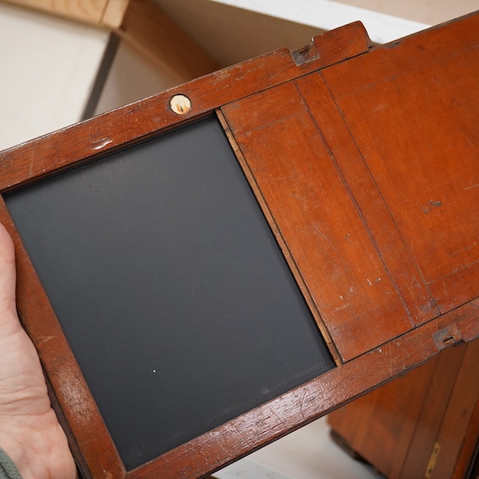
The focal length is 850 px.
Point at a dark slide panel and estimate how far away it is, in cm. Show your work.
Pixel: (168, 287)
Edges: (104, 158), (233, 417)
Size in pixels = √((233 − 104)² + (417 − 158)²) = 289 px
Actual size ≈ 15.4 cm
Depth = focal length × actual size / size in pixels = 850 × 15.4 / 289 = 45.3 cm
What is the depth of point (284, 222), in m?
0.46
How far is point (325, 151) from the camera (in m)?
0.47
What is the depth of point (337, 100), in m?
0.47
